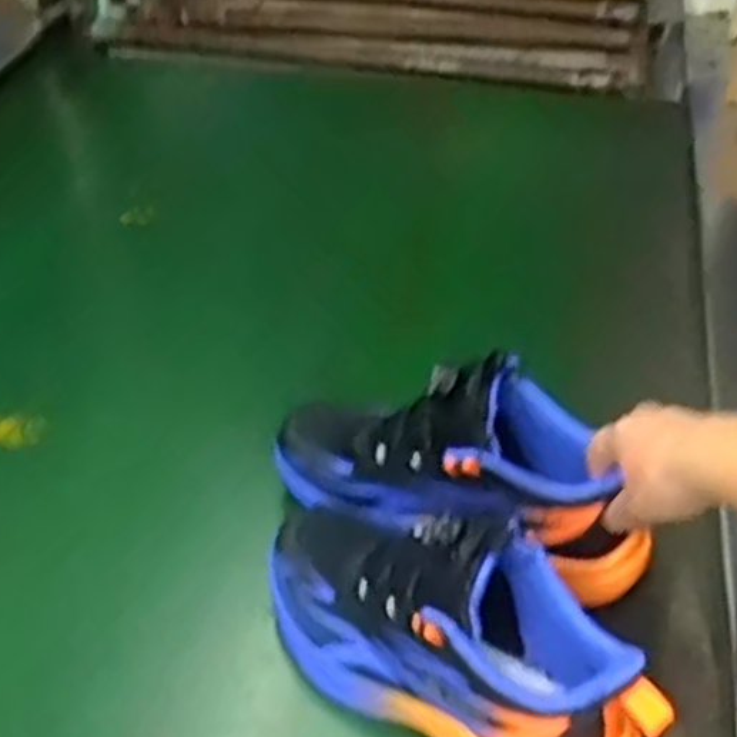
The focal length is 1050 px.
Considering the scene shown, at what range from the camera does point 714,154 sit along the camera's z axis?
1207 mm

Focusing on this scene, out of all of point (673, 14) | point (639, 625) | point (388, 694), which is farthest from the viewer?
point (673, 14)

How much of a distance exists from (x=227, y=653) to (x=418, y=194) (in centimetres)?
64.0

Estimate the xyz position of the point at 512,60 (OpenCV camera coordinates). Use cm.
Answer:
(19.3, -41.3, 140.0)

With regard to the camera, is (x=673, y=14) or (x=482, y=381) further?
(x=673, y=14)

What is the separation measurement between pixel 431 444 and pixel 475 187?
56.1 centimetres

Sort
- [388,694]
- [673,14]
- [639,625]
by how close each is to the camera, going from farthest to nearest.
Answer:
[673,14], [639,625], [388,694]

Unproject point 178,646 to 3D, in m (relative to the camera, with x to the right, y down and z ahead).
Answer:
(-0.115, 0.169, 0.647)

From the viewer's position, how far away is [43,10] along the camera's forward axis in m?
1.414

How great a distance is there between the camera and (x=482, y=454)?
601 mm

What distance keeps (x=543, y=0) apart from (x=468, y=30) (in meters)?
0.108

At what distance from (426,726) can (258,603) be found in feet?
0.471

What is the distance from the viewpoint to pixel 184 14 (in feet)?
4.758

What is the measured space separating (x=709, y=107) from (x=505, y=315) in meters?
0.350

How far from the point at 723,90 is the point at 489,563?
2.758 ft

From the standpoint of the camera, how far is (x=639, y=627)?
628mm

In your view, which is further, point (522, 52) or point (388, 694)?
point (522, 52)

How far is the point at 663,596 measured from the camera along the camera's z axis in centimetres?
64.2

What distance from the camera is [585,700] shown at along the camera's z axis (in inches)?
19.22

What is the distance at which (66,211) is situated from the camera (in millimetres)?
1548

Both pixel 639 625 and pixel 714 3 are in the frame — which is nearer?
pixel 639 625

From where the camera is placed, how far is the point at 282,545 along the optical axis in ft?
2.074

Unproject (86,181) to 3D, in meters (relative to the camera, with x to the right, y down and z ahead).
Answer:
(-0.418, -0.277, 1.574)
